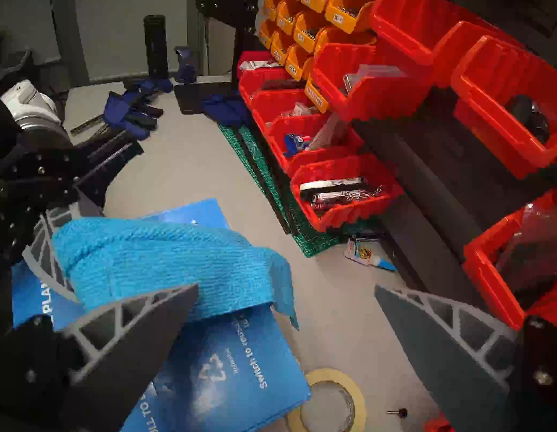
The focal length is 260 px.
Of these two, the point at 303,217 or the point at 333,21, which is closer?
the point at 333,21

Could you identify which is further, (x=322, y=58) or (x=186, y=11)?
(x=186, y=11)

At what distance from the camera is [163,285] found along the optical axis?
122 mm

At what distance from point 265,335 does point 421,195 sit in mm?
364

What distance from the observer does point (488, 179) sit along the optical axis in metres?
0.314

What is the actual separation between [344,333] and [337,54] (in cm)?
43.9

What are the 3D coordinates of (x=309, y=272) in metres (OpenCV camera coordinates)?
(0.057, 0.106, 0.483)

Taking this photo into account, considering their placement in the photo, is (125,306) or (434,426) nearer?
(125,306)

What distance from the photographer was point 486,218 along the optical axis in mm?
327

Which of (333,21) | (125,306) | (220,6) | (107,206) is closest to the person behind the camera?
(125,306)

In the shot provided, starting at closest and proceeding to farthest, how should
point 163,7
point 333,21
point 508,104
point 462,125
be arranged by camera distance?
point 508,104 → point 462,125 → point 333,21 → point 163,7

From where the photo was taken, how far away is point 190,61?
760mm

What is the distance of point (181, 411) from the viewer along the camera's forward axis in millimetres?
143

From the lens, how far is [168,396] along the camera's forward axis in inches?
5.77

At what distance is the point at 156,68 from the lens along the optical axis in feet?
2.400

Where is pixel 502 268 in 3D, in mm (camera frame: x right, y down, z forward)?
(202, 48, 205)

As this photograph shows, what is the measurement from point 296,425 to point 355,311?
0.209 metres

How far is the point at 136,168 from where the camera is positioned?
0.560m

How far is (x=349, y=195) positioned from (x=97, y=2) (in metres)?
2.327

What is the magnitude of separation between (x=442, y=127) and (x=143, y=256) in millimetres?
420

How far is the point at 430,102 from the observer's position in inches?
14.52

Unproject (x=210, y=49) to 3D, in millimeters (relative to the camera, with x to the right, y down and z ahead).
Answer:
(-548, -1327, 1966)

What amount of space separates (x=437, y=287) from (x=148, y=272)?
0.436 meters
